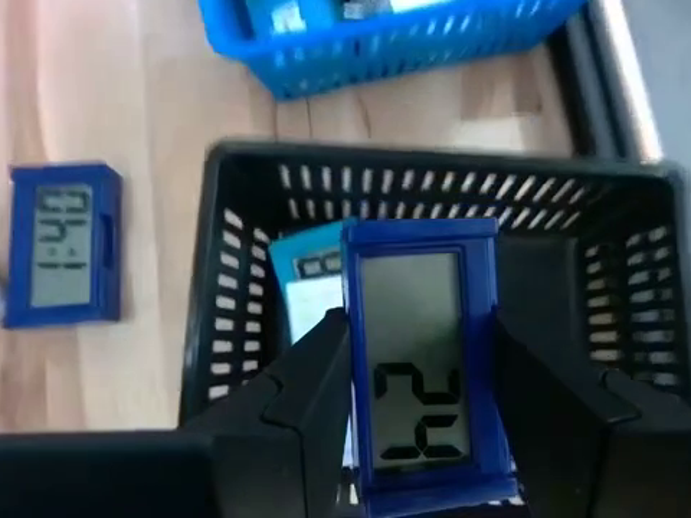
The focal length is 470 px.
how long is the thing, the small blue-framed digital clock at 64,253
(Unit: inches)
approximately 2.4 in
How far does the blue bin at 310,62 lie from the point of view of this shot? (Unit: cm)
approximately 17.0 cm
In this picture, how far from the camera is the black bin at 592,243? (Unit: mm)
approximately 192 mm
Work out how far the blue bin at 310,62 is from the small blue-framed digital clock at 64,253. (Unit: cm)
approximately 11.7 cm
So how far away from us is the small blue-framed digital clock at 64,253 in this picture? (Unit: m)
approximately 0.175 m
